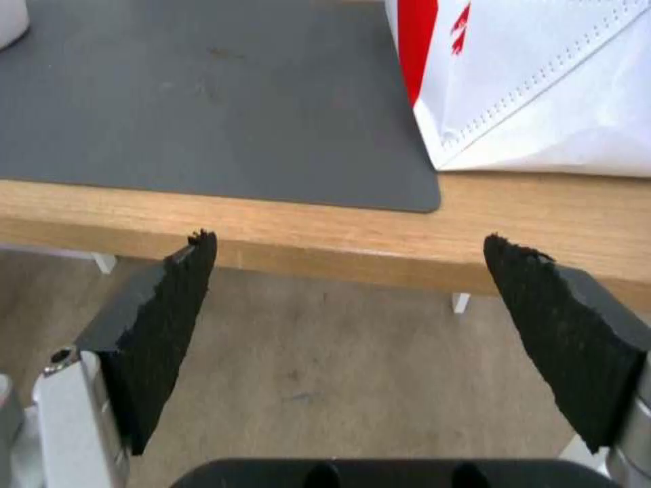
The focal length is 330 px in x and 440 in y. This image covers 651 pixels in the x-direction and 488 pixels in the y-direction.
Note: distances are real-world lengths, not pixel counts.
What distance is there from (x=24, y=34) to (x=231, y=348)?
2.749ft

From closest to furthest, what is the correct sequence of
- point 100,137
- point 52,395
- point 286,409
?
point 52,395
point 100,137
point 286,409

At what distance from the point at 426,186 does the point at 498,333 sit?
3.619ft

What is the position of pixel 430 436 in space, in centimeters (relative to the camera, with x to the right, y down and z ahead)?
(31.3, 43.6, 99.1)

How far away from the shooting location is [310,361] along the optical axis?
3.612 ft

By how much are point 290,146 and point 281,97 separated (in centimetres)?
6.4

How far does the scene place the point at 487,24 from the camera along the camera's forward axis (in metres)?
0.211

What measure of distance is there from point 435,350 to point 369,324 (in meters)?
0.234

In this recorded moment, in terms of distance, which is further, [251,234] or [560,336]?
[251,234]

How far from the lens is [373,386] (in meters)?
1.066

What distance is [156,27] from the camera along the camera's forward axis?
0.422 metres

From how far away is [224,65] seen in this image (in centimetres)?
36.2

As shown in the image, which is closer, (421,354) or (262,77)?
(262,77)

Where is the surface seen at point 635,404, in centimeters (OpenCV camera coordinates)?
(7.3, 2.8, 7.7)

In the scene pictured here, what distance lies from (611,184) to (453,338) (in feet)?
3.231

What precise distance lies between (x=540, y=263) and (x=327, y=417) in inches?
39.16

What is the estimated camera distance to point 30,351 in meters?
1.079

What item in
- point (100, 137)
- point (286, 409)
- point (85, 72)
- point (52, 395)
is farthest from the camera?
point (286, 409)

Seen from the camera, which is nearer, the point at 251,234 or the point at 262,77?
the point at 251,234

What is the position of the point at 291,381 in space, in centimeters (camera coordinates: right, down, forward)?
(-11.4, 33.1, 106.5)

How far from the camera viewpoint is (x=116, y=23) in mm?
432

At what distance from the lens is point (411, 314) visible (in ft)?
3.934

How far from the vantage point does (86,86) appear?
0.353 m
